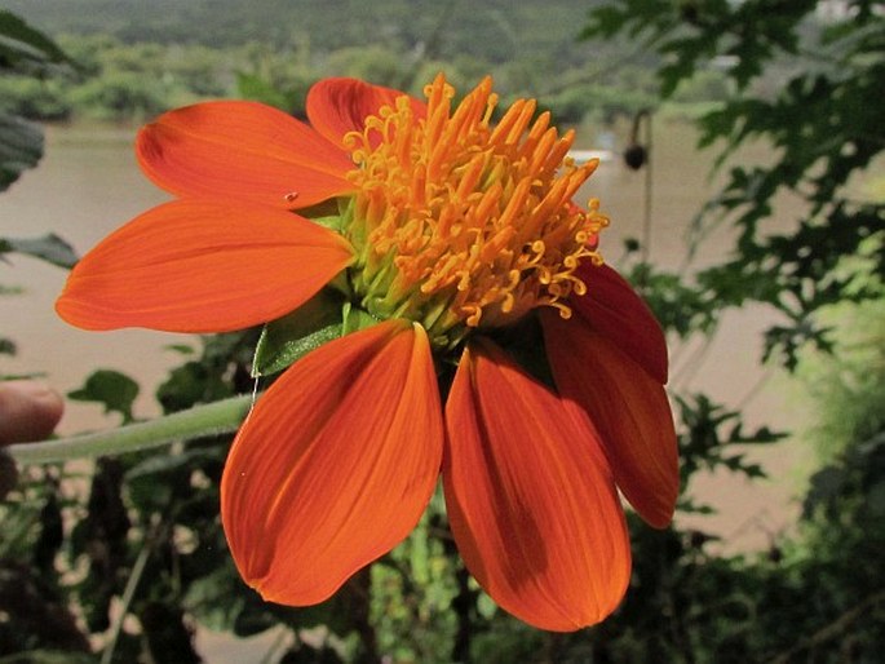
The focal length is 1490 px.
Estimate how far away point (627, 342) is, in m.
0.160
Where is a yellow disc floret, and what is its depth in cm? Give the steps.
Location: (468, 212)
Endpoints: (354, 160), (600, 259)
Size in the image = sqrt((600 - 354)^2 + (259 - 160)^2) = 265 px
Physical size ≈ 2.8 cm
Depth = focal length * physical size / size in the image = 1490 * 2.8 / 265 = 15.7 cm
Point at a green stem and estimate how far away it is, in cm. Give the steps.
Location: (138, 433)
Endpoints: (14, 459), (247, 412)
Size in the image = sqrt((247 - 14)^2 + (459 - 412)^2) = 238 px
Physical size ≈ 2.4 cm
Depth = focal length * physical size / size in the image = 1490 * 2.4 / 238 = 15.0 cm
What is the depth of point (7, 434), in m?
0.195
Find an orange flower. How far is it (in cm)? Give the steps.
Location: (429, 309)
Endpoints: (171, 113), (625, 547)
Size in the image = sqrt((625 - 171)^2 + (547 - 113)^2) = 628 px
Physical size ≈ 6.2 cm
Depth = focal length * physical size / size in the image = 1490 * 6.2 / 628 = 14.7 cm
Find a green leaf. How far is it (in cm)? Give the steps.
Location: (299, 333)
Endpoints: (252, 368), (341, 301)
Size in the image = sqrt((341 - 252)^2 + (368 - 301)^2) = 111 px
Physical size ≈ 1.1 cm
Depth = focal length * physical size / size in the image = 1490 * 1.1 / 111 = 14.8 cm
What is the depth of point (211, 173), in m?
0.156
